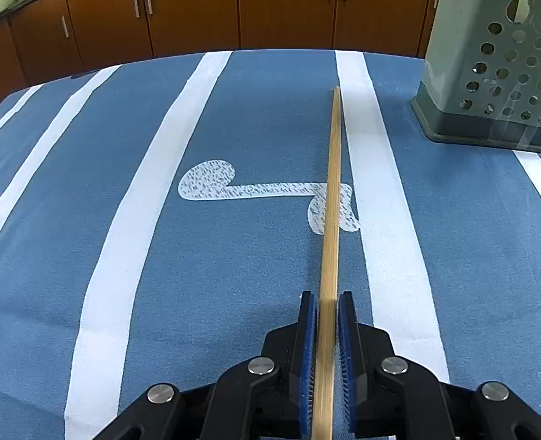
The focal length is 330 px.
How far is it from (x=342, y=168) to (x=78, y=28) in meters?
1.467

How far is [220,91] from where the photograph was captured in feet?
0.798

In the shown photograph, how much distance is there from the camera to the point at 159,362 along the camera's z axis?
0.380ft

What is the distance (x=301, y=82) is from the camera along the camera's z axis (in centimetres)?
24.7

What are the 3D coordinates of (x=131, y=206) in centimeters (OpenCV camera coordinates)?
(-7.8, -0.8, 17.1)

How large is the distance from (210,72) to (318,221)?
0.191 meters

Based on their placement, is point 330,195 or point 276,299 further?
point 330,195

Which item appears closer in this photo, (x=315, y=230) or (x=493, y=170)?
(x=315, y=230)

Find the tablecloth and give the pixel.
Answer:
[63,247]

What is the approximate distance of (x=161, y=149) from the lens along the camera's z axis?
20.0 cm

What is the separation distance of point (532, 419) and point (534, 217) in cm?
15.3

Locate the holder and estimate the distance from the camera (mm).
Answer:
(512, 57), 137 mm

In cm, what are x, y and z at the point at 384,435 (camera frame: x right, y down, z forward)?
(2.5, 5.2, 6.2)

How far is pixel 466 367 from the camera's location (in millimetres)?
103

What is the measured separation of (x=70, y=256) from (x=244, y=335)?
105 millimetres

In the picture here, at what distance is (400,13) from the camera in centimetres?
103.0

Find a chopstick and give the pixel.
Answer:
(330, 216)

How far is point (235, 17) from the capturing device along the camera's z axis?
3.552ft

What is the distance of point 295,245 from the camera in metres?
0.147

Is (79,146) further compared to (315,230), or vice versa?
(79,146)
